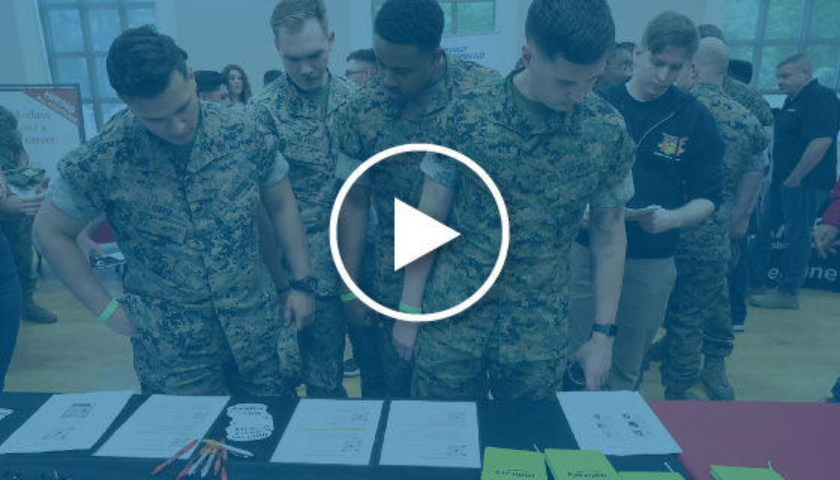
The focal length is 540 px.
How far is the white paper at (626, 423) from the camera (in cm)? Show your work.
Opposite edges: (557, 394), (681, 452)
True size across the view ≈ 30.2 cm
Size in the image = √((681 − 557)² + (452 − 394)²) = 137 px
Distance from the camera = focal length × true size / size in the image = 540 × 30.2 / 137 = 119.0 cm
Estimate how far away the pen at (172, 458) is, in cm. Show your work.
Opposite edges: (151, 473), (199, 439)
True size across the view ≈ 11.8 cm
Size in the image = √((199 − 151)² + (473 − 439)²) = 59 px
Distance from the camera = focal length × true size / size in the image = 540 × 11.8 / 59 = 108.0 cm
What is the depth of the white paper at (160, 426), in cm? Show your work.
Opposite edges: (92, 454), (228, 397)
True size across the view ≈ 32.5 cm
Size in the image = √((228 − 92)² + (454 − 397)²) = 147 px
Distance from the camera = focal length × true size / size in the image = 540 × 32.5 / 147 = 119.4 cm
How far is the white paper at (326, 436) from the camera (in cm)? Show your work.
Opposite edges: (271, 460), (382, 402)
True size across the view ≈ 27.4 cm
Size in the image = √((382 − 271)² + (460 − 402)²) = 125 px
Distance from the camera = focal length × true size / size in the image = 540 × 27.4 / 125 = 118.4 cm
